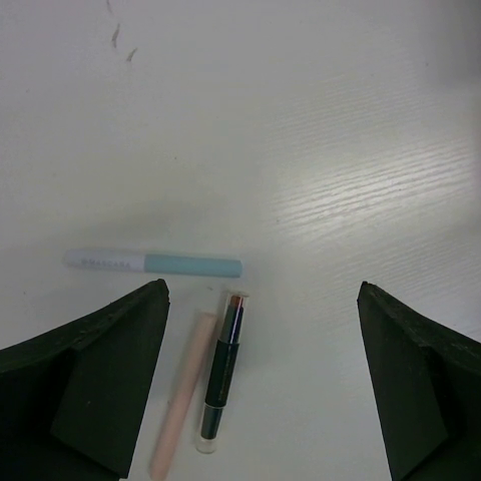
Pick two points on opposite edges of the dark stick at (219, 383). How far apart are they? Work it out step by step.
True size ≈ 12.6 cm
Opposite edges: (205, 452), (238, 294)
Size in pixels = √((238 − 205)² + (452 − 294)²) = 161 px
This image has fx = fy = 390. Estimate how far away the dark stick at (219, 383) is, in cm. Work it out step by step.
Depth = focal length × true size ÷ size in pixels = 390 × 12.6 ÷ 161 = 30.5 cm
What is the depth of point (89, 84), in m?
0.282
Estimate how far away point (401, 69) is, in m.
0.300
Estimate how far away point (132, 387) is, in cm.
11.6
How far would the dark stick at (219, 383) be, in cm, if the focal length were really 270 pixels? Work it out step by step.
Depth = focal length × true size ÷ size in pixels = 270 × 12.6 ÷ 161 = 21.1 cm
